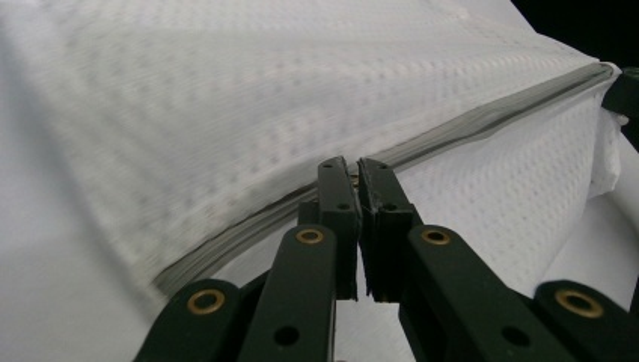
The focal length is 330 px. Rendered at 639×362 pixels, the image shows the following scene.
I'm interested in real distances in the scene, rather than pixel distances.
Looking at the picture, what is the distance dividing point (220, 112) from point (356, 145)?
2.50 inches

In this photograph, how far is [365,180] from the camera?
0.321 ft

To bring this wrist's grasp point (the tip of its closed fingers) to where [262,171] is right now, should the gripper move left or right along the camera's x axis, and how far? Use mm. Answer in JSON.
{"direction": "left", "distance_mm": 32}

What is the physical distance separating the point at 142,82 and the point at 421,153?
125 mm

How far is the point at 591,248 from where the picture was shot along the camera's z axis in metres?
0.240

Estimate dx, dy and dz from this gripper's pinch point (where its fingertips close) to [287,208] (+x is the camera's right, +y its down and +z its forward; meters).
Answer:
(-0.022, 0.003, 0.010)

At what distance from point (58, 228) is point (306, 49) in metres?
0.134

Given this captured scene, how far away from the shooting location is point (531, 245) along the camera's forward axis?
19.2 centimetres

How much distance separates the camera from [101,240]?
92 mm

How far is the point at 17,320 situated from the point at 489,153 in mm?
207

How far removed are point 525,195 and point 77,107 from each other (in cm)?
22.1

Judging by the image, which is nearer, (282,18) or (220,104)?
(220,104)

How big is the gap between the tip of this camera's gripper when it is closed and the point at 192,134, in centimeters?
6.1

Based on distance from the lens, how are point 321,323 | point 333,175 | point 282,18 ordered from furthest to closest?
point 282,18
point 333,175
point 321,323

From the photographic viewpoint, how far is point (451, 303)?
2.12 inches

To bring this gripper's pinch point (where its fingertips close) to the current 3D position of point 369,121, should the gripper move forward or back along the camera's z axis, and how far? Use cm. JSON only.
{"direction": "forward", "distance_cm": 5.0}

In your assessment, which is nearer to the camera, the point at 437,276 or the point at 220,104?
the point at 437,276

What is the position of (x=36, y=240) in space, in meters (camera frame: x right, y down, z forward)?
(-0.086, 0.018, 0.099)

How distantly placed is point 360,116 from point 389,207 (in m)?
0.088

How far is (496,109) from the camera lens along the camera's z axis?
18.1cm

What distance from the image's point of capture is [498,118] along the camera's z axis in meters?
0.180

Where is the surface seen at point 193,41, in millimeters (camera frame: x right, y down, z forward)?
(-55, -61, 143)

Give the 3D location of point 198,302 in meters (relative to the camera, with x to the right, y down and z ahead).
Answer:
(-0.022, 0.022, 0.059)

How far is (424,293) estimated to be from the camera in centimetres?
6.4

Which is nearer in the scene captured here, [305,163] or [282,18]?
[305,163]

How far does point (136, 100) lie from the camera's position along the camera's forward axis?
0.112 m

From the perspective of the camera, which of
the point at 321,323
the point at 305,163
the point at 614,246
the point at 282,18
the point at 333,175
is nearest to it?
the point at 321,323
